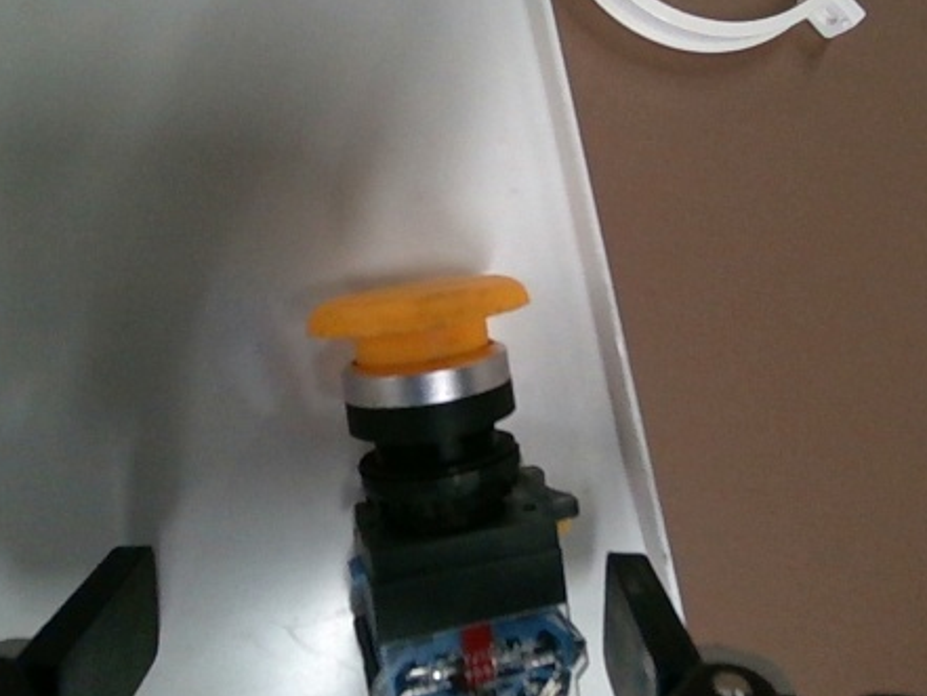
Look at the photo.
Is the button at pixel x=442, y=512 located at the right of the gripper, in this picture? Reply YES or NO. YES.
